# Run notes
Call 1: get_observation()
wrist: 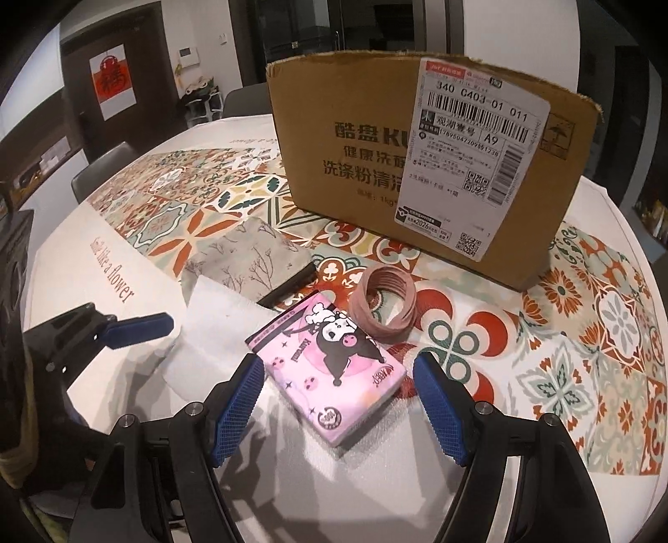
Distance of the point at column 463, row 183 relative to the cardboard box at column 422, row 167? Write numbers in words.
Three centimetres
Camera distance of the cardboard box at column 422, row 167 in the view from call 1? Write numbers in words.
Fifteen centimetres
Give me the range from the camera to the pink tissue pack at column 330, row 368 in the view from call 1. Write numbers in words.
Twelve centimetres
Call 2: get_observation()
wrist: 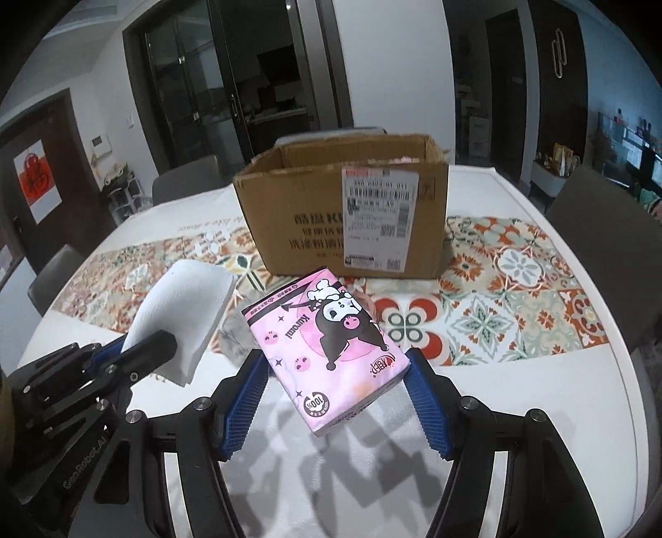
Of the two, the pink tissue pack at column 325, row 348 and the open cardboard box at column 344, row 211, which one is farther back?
The open cardboard box
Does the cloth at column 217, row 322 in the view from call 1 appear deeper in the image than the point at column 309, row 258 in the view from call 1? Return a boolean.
False
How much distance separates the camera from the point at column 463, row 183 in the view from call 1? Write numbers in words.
Fourteen centimetres
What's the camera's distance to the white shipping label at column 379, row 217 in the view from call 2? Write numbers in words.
Twenty-five centimetres
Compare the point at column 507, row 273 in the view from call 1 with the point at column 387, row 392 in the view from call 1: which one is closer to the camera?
The point at column 387, row 392 in the view from call 1
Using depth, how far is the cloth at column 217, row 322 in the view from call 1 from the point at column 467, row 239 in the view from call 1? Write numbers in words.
Eighteen centimetres
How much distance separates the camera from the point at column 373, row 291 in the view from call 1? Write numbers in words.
Eighteen centimetres
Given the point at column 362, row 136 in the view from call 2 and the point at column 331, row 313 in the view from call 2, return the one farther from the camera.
The point at column 362, row 136 in the view from call 2
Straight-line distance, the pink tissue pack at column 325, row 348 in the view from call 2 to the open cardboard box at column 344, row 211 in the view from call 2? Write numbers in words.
Nineteen centimetres
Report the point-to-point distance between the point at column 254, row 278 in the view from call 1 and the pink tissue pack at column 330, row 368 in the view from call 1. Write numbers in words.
Ten centimetres
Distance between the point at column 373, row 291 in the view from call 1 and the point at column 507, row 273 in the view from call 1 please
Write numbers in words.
Ten centimetres
